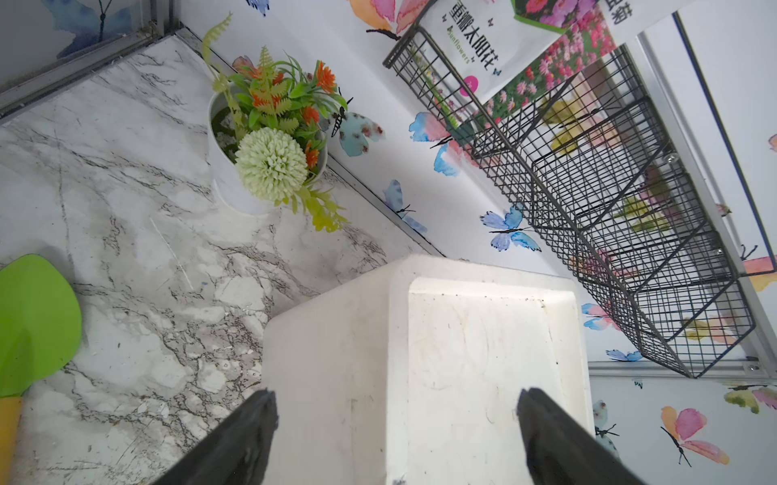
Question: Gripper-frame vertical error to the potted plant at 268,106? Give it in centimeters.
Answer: 8.3 centimeters up

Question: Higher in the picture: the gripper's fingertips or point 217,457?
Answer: the gripper's fingertips

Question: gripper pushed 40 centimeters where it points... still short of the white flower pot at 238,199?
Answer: no

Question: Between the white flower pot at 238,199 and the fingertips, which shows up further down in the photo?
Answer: the fingertips

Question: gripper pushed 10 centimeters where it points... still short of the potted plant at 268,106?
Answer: yes

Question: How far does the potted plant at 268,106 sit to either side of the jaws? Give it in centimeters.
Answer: 12.1 centimeters left

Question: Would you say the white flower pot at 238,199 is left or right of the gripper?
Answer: left

